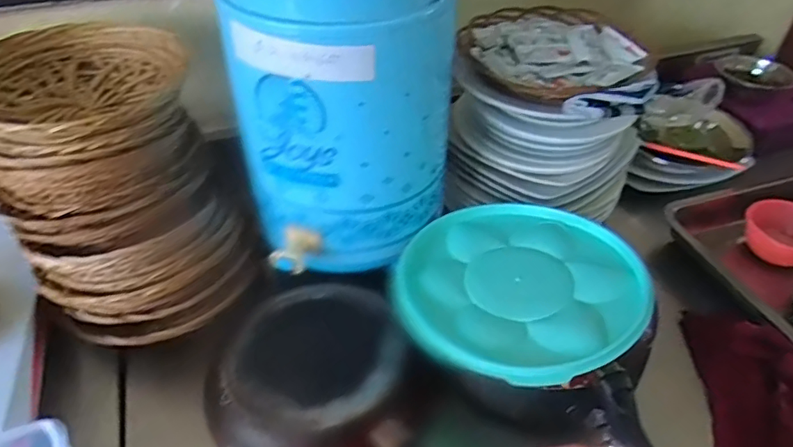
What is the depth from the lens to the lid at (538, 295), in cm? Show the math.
Opposite edges: (390, 295), (655, 295)
True size across the view ≈ 27.4 cm
Apparent size = 655 - 390 = 265 px
Focal length ≈ 540 px
Depth = focal length × true size / apparent size = 540 × 27.4 / 265 = 55.8 cm
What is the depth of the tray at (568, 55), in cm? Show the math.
Opposite edges: (462, 54), (653, 55)
True size across the view ≈ 23.7 cm
Apparent size = √((653 - 462)² + (55 - 54)²) = 191 px
Depth = focal length × true size / apparent size = 540 × 23.7 / 191 = 67.0 cm
